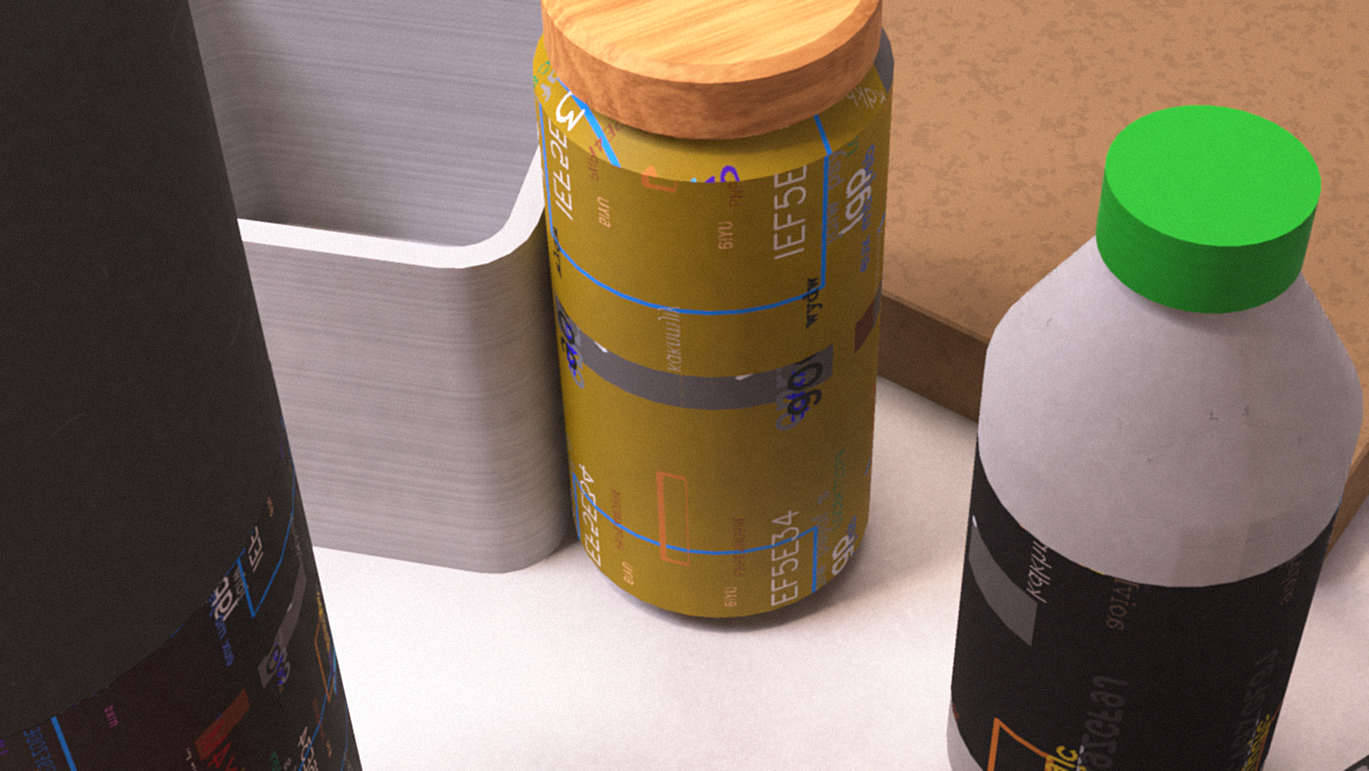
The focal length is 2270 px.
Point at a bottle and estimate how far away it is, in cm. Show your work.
Pixel: (1156, 468)
Endpoints: (978, 427), (1350, 466)
Span in the image = √((1350 - 978)² + (466 - 427)²) = 374 px
Real span ≈ 5.6 cm
Distance from the camera = focal length · real span / span in the image = 2270 · 5.6 / 374 = 34.0 cm
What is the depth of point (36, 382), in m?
0.216
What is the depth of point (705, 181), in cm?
35.7
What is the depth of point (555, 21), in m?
0.356
